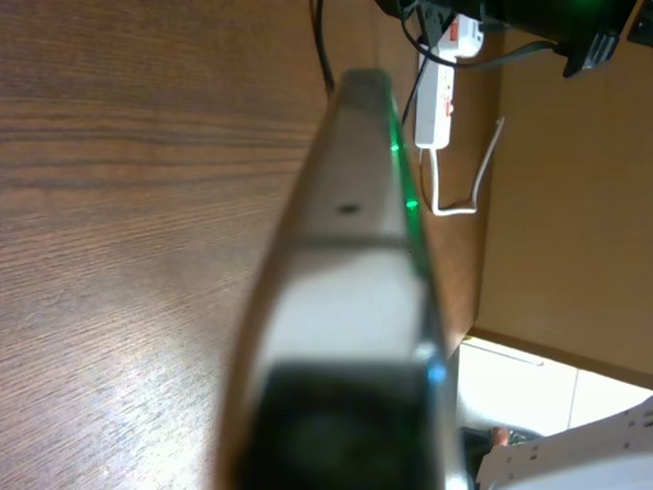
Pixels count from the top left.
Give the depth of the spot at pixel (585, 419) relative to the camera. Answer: about 227.7 cm
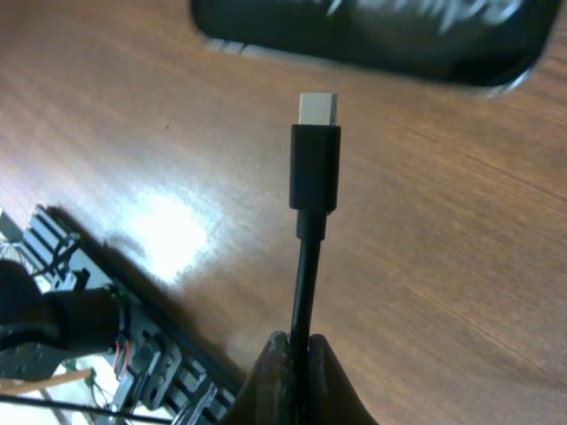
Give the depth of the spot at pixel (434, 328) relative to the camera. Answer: about 26.7 cm
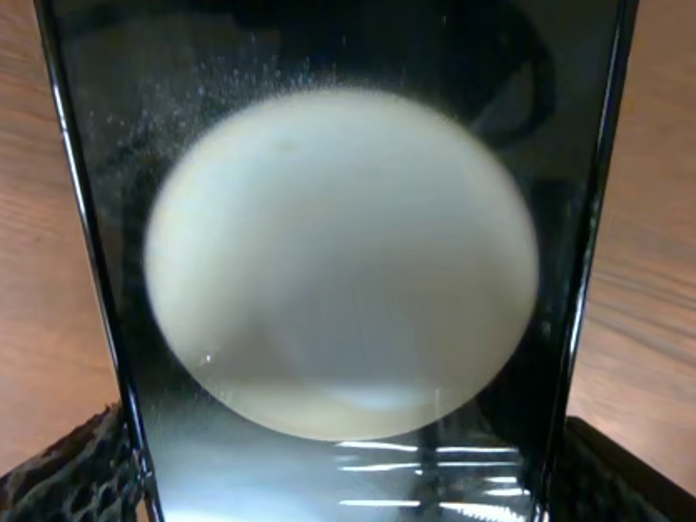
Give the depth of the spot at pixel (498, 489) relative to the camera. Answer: about 9.7 cm
